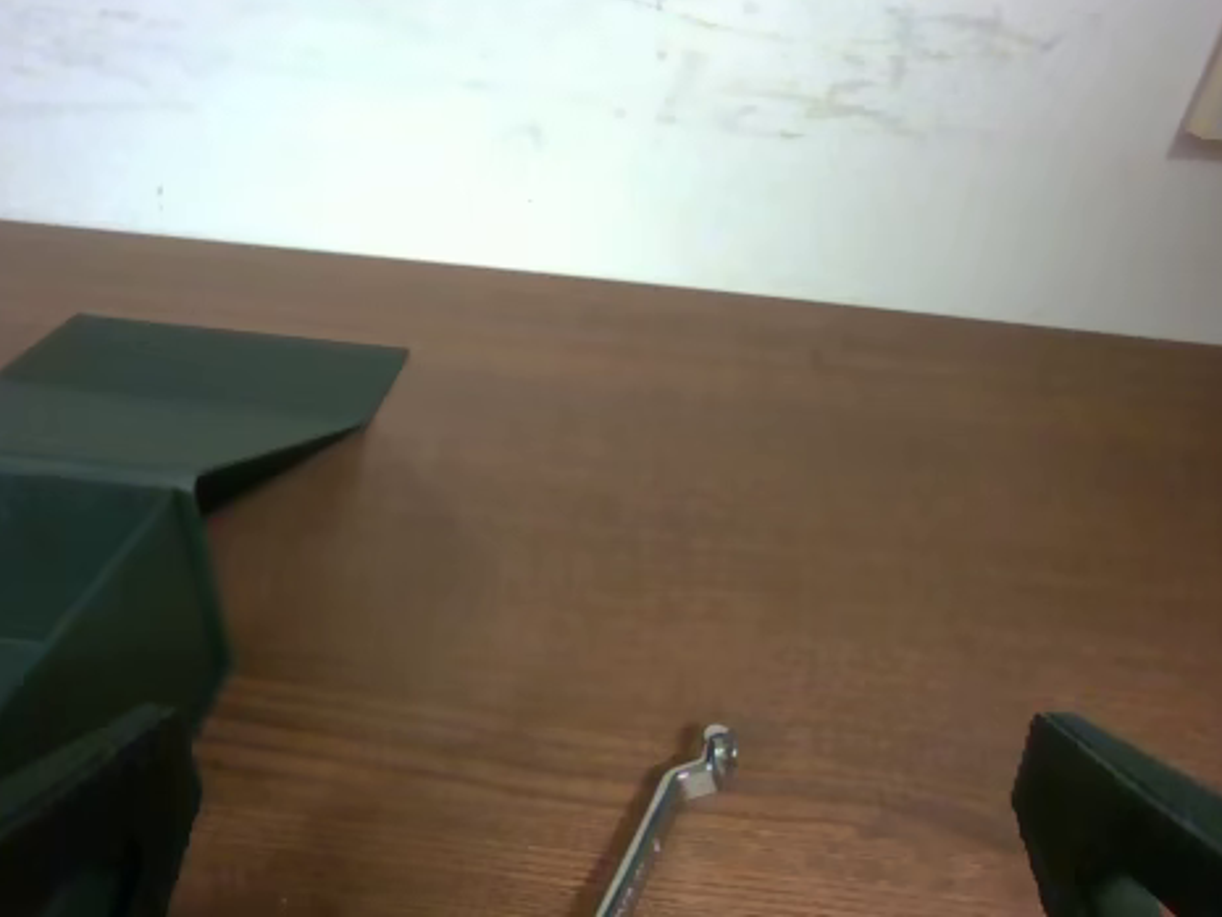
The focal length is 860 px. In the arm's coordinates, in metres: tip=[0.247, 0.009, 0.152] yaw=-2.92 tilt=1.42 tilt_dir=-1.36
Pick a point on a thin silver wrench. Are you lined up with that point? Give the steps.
Thin silver wrench: at (692, 781)
Going straight down, the gripper lands: below the image
Offset right in the image: about 0.041 m
Offset up in the image: about 0.111 m
Image right, in the arm's axes = (cos(yaw), sin(yaw)) = (cos(-2.92), sin(-2.92)) = (-0.976, -0.220)
Image up, in the arm's axes = (-sin(yaw), cos(yaw)) = (0.220, -0.976)
Move = offset right * image right + offset up * image up = 0.041 * (-0.976, -0.220) + 0.111 * (0.220, -0.976) = (-0.016, -0.117) m
New position = tip + move = (0.247, 0.009) + (-0.016, -0.117) = (0.231, -0.108) m
Length of the move = sqrt((-0.016)^2 + (-0.117)^2) = 0.118 m
Lined up (within 0.02 m)? 0.118 >= 0.02, so no
